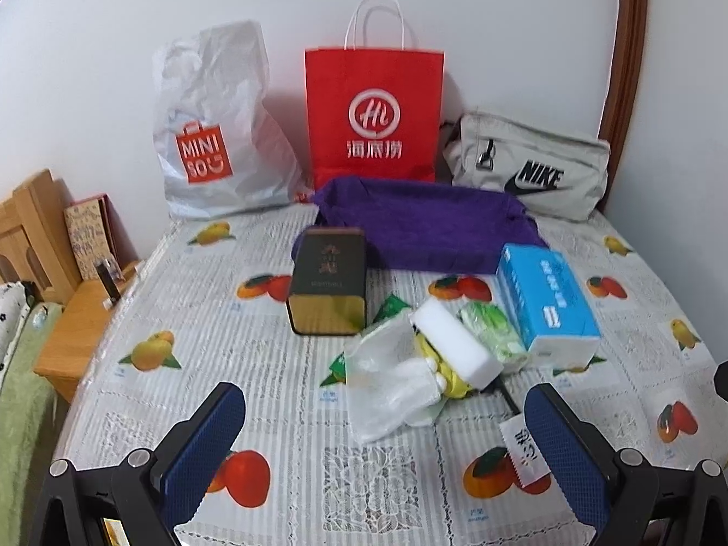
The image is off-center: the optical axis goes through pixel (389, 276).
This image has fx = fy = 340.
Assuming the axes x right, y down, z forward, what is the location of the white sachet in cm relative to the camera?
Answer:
[11.8, 14.0, 25.6]
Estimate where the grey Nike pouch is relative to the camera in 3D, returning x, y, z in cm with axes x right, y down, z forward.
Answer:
[27.0, -23.0, 55.4]
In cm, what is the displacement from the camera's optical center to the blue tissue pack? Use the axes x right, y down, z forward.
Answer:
[17.3, 1.5, 33.0]
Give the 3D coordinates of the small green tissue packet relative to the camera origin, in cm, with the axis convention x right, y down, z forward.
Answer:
[10.2, 4.2, 30.8]
